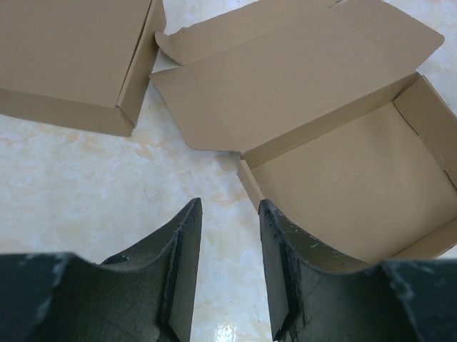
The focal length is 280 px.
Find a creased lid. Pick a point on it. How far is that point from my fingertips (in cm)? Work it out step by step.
Where the fingertips would meet: pixel (234, 207), depth ≈ 14.9 cm
Creased lid: pixel (264, 71), depth ≈ 36.6 cm
Forward = object depth - fingertip depth = 36.6 - 14.9 = 21.7 cm
Right of the fingertips ≈ 4.2 cm
Down from the fingertips ≈ -15.1 cm
Total distance = sqrt(forward^2 + right^2 + down^2) = sqrt(21.7^2 + 4.2^2 + (-15.1)^2) = 26.8 cm
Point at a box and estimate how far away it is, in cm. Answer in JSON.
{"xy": [78, 57], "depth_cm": 33.0}
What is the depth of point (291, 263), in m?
0.076
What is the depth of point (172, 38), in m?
0.415
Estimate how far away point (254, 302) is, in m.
0.322
